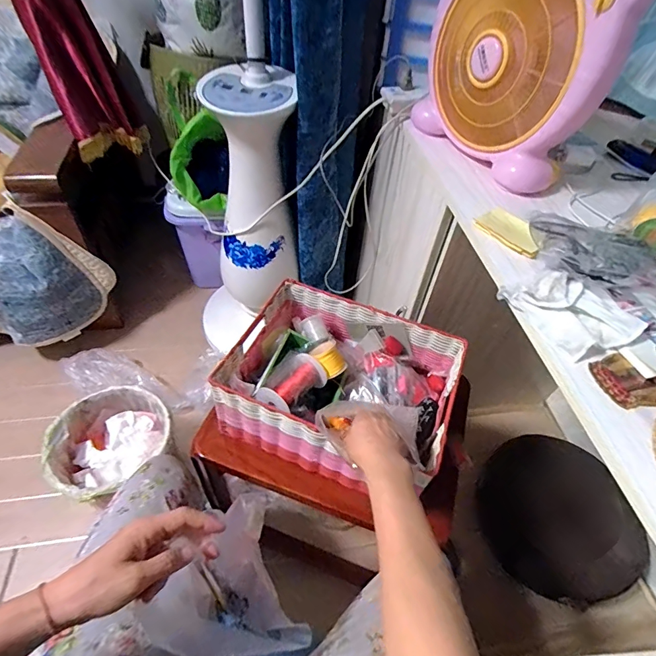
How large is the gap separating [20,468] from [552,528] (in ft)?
4.638

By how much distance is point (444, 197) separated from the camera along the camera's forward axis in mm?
714

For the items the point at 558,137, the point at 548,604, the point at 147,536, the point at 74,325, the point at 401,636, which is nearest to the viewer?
the point at 401,636

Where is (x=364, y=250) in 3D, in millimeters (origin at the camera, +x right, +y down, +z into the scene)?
(110, -235, 1236)

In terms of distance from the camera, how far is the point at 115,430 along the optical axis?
3.173ft

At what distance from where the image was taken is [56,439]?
0.903m

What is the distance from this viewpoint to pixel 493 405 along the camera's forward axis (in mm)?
1357

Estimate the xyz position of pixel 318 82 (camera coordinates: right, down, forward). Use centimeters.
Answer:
(-1.9, -51.0, 84.0)

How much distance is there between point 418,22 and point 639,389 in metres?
0.867

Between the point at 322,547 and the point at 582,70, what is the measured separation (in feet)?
3.590

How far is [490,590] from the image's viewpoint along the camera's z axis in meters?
1.044

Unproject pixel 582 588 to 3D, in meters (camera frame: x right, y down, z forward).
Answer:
(0.578, 0.590, 0.939)

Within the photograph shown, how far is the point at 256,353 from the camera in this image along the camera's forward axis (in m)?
0.745

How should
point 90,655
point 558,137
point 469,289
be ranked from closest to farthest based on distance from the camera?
point 90,655 < point 558,137 < point 469,289

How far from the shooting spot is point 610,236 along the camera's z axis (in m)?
0.602

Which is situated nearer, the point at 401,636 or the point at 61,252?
the point at 401,636

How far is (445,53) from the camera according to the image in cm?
72.7

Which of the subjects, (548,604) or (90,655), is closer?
(90,655)

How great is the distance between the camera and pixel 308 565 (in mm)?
1011

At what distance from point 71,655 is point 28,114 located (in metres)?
1.560

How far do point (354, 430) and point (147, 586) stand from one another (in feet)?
0.847

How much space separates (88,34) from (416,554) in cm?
162.7

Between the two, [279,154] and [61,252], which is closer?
[279,154]
